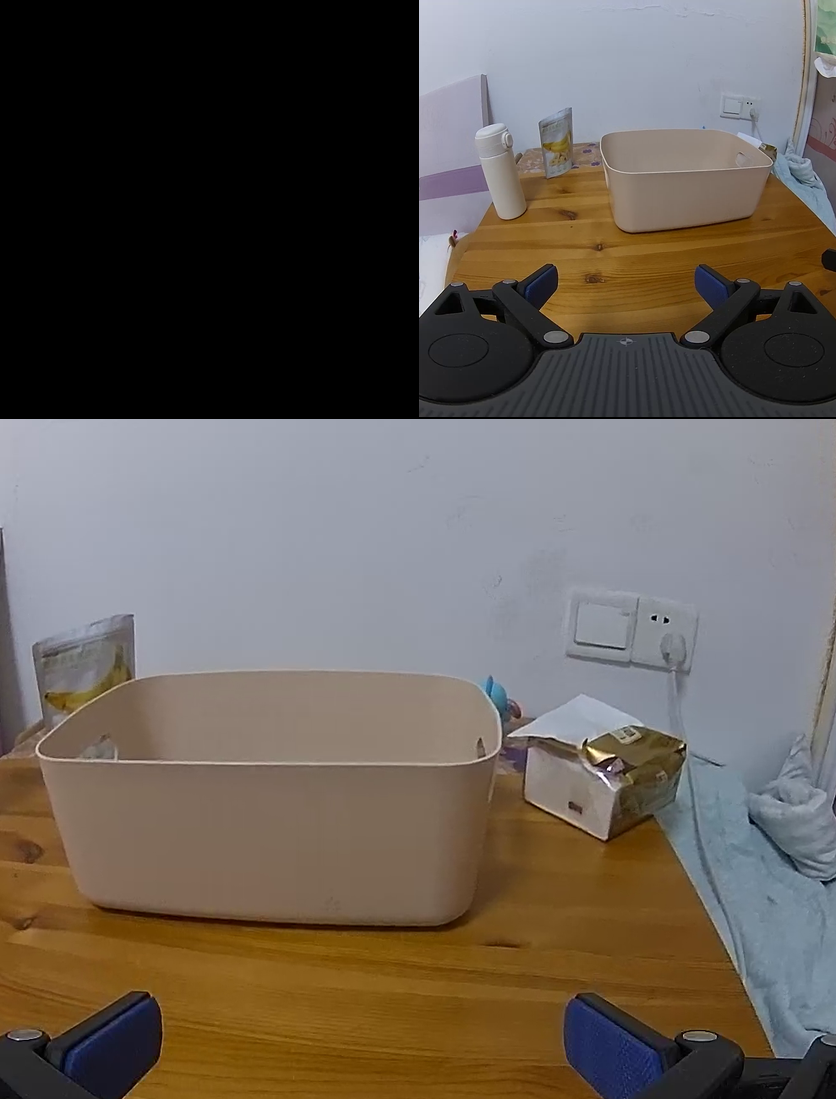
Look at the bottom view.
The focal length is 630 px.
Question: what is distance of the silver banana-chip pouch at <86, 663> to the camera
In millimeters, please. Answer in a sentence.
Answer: The silver banana-chip pouch at <86, 663> appears at a camera distance of 584 millimeters.

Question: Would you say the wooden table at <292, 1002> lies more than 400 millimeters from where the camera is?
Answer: nope

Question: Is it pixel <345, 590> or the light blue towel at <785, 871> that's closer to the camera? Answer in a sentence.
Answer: For pixel <345, 590> versus the light blue towel at <785, 871>, closer to the camera is the light blue towel at <785, 871>.

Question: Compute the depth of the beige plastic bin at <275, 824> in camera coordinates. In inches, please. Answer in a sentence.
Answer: Relative to the camera, the beige plastic bin at <275, 824> sits at a depth of 13.1 inches.

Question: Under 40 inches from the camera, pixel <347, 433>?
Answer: yep

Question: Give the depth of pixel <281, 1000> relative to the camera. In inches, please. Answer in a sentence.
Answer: Along the camera's viewing axis, pixel <281, 1000> is 12.7 inches out.

